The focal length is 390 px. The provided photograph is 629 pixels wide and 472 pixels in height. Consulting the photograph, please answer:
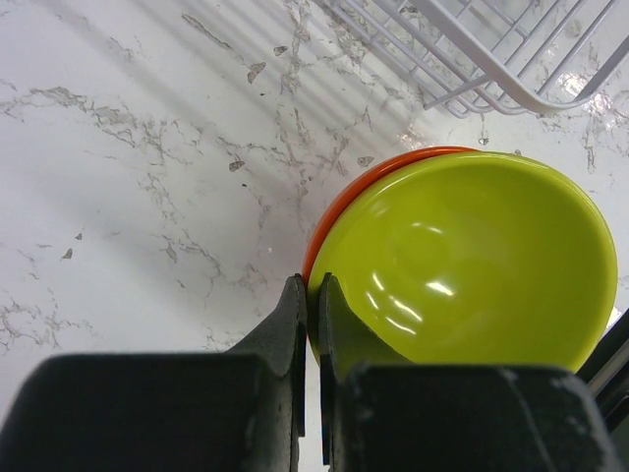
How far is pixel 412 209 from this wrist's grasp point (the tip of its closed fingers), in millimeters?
52

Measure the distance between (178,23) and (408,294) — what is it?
219 millimetres

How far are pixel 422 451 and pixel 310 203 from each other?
232 mm

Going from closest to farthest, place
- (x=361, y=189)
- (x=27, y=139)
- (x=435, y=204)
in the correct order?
(x=361, y=189) → (x=435, y=204) → (x=27, y=139)

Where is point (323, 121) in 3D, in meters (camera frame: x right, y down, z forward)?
(0.002, -0.076, 0.253)

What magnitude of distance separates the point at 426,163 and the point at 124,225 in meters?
0.208

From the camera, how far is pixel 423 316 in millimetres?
174

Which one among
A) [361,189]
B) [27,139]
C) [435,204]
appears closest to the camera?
[361,189]

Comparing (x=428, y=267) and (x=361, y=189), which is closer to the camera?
(x=361, y=189)

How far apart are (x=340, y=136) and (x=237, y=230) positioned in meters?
0.093

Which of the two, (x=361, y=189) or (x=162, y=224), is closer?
(x=361, y=189)

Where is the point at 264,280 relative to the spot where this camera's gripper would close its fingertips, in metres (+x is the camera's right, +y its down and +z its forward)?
(-0.036, 0.011, 0.112)

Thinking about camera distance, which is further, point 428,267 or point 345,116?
point 345,116

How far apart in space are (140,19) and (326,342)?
9.94 inches

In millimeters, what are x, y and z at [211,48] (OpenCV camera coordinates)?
(-70, -121, 245)

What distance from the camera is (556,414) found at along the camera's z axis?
0.102 feet

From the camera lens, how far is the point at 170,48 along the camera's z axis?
24.4 centimetres

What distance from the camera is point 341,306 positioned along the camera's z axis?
110mm

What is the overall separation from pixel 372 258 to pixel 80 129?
21.0 centimetres

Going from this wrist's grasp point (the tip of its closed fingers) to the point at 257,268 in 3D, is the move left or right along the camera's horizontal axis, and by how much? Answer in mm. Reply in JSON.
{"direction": "left", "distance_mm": 40}

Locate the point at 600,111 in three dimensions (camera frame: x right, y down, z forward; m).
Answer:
(0.193, -0.087, 0.262)

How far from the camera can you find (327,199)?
25.8cm

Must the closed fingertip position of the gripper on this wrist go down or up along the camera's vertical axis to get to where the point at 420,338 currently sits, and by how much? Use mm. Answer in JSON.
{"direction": "down", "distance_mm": 27}

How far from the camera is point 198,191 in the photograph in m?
0.253

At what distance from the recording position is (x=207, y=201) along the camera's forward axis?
0.834 feet

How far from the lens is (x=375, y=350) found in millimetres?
79

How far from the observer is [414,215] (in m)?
0.163
